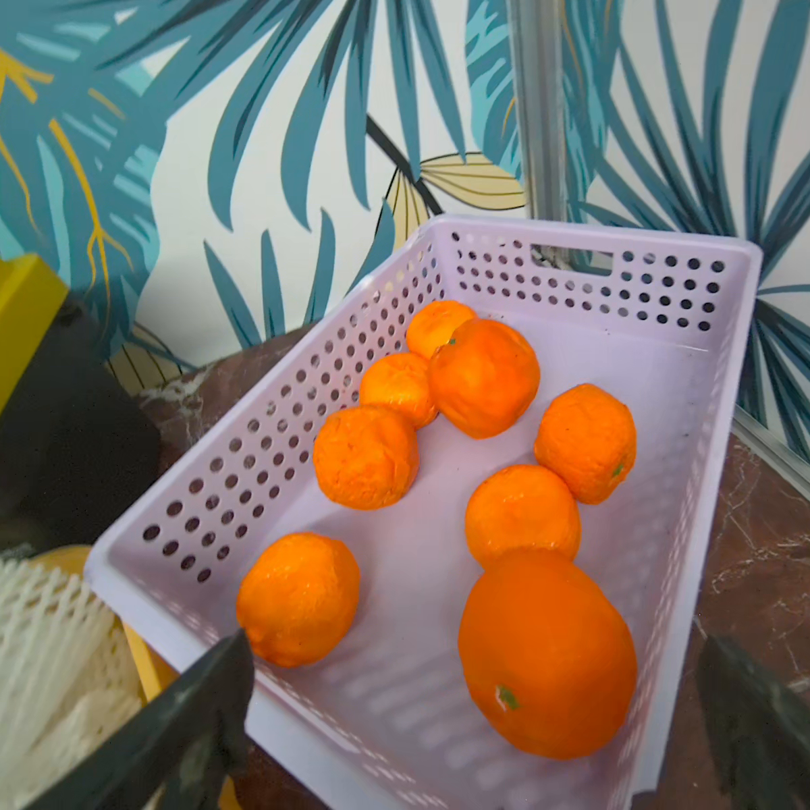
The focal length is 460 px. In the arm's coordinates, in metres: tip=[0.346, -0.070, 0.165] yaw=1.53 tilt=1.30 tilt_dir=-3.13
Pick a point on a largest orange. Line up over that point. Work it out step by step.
Largest orange: pixel (545, 651)
Spot straight below the gripper: (532, 799)
Gap right in the picture ~ 0.014 m
Gap up in the picture ~ 0.029 m
Picture right, in the arm's axes = (cos(yaw), sin(yaw)) = (cos(1.53), sin(1.53)) = (0.041, 0.999)
Picture up, in the arm's axes = (-sin(yaw), cos(yaw)) = (-0.999, 0.041)
Move = gap right * picture right + gap up * picture up = 0.014 * (0.041, 0.999) + 0.029 * (-0.999, 0.041) = (-0.028, 0.015) m
Target = tip + move = (0.346, -0.070) + (-0.028, 0.015) = (0.318, -0.055) m
Length of the move = sqrt((-0.028)**2 + 0.015**2) = 0.032 m
Already lined up (within 0.02 m)? 0.032 >= 0.02, so no
